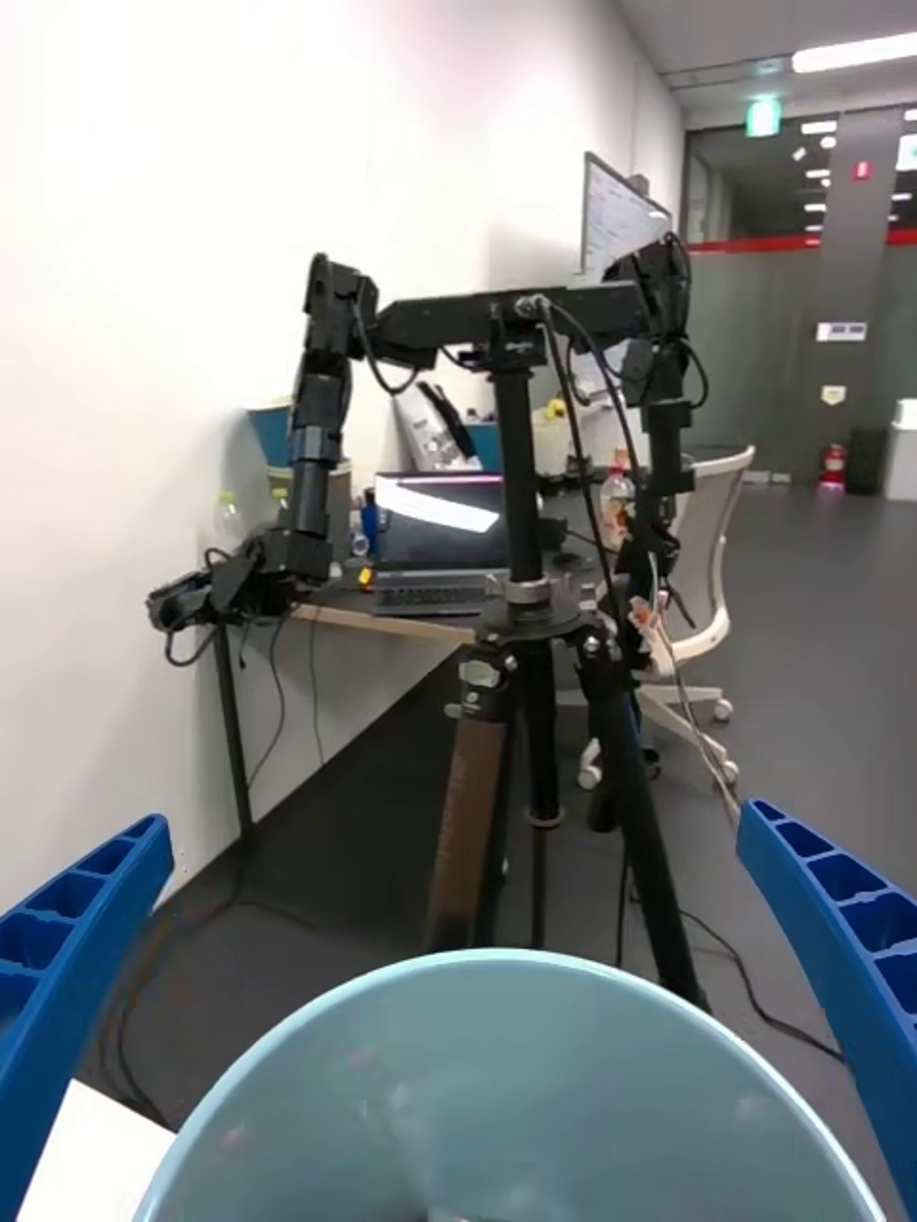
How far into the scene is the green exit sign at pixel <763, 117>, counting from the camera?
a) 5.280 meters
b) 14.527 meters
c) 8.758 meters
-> a) 5.280 meters
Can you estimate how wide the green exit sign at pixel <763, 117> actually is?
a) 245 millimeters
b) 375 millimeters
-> a) 245 millimeters
